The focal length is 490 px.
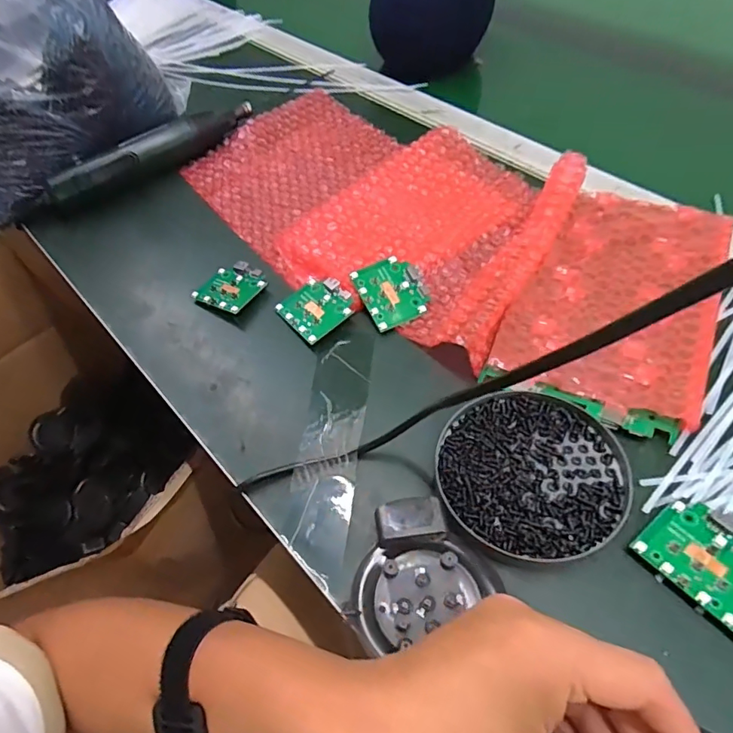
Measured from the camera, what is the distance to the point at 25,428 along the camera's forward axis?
2.905ft

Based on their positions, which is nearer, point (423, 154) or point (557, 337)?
point (557, 337)

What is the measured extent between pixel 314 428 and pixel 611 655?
22.3 cm

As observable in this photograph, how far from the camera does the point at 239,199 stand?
51.1 centimetres

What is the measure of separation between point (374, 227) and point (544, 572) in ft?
0.992

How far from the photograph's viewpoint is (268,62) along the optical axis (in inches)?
27.12

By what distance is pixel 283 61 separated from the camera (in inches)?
26.94

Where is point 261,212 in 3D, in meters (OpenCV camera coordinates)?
(-0.109, -0.153, 0.501)

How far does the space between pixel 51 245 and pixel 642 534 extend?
56.8 centimetres

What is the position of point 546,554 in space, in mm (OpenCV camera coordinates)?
(102, 110, 296)

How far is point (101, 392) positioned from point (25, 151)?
1.853 ft

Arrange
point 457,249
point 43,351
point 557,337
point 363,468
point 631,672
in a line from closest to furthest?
1. point 631,672
2. point 363,468
3. point 557,337
4. point 457,249
5. point 43,351

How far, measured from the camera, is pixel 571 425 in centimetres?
34.7

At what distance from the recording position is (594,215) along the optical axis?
45.0 cm

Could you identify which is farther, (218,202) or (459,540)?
(218,202)

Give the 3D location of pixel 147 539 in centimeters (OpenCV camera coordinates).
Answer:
(-22.1, 17.4, 45.9)

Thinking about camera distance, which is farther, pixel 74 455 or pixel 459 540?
pixel 74 455

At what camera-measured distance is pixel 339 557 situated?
0.318m

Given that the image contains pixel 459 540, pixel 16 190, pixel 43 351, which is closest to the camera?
pixel 459 540

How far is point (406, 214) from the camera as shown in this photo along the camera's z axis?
1.511 feet

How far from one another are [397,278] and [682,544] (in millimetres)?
266

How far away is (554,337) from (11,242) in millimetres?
794

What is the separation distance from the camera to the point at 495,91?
0.699 m
